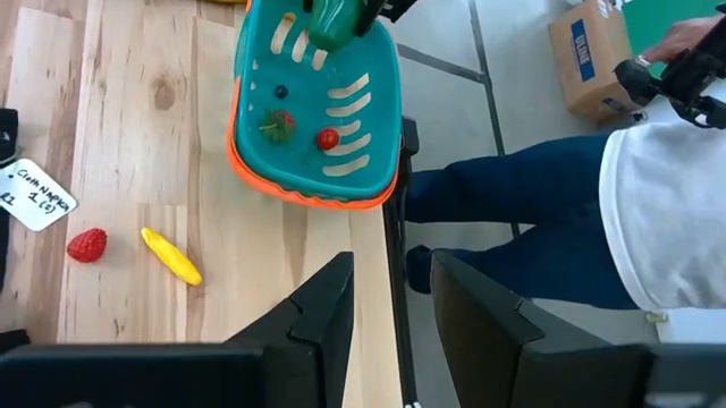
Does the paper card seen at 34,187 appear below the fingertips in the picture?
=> no
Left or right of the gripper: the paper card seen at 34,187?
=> left
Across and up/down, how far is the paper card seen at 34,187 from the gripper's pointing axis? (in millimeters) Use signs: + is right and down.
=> [-268, 27]
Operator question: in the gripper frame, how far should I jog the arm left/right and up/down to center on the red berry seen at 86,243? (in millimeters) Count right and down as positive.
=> [-227, 67]
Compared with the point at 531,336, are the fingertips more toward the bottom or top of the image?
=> top
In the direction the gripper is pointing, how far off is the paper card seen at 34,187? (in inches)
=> 6.8
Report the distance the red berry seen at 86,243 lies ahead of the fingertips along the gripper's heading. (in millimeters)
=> 158
